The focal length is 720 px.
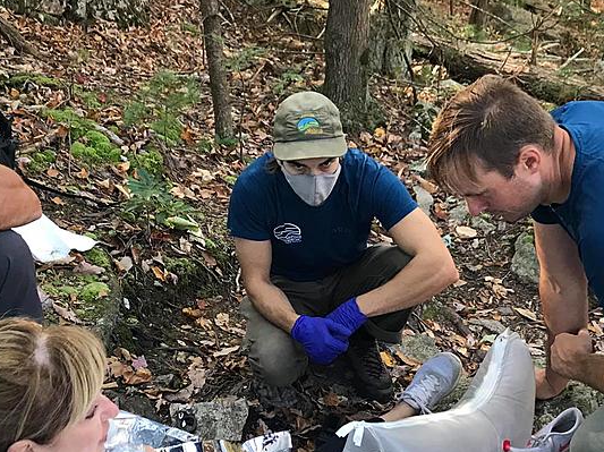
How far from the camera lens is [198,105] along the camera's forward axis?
7.27 metres

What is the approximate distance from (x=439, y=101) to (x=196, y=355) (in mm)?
5198

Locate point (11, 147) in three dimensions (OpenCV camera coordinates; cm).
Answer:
(-156, -42, 381)

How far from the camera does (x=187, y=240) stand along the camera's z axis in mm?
4746

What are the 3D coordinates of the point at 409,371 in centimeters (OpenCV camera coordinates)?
(63, 85, 417)

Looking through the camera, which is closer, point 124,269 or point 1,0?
point 124,269

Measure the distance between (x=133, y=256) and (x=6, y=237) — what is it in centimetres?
155

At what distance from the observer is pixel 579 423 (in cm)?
336

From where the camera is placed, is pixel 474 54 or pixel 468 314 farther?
pixel 474 54

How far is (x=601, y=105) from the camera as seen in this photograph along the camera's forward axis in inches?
109

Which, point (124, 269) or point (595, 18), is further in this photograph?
point (595, 18)

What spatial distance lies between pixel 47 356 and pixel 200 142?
4.91 meters

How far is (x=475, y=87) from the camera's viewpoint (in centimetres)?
271

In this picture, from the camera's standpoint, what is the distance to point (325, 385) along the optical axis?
3944mm

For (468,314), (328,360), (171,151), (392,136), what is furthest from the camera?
(392,136)

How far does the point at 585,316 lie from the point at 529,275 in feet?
7.52

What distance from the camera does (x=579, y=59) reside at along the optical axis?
30.2 ft

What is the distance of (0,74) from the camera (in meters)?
5.99

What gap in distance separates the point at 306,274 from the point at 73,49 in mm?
4944

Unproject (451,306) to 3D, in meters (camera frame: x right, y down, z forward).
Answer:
(1.06, 0.58, 5.12)

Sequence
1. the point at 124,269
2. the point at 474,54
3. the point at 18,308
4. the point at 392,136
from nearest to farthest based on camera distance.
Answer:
the point at 18,308
the point at 124,269
the point at 392,136
the point at 474,54

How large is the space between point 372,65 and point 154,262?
4.64 metres

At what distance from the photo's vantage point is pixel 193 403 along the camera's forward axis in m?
3.62
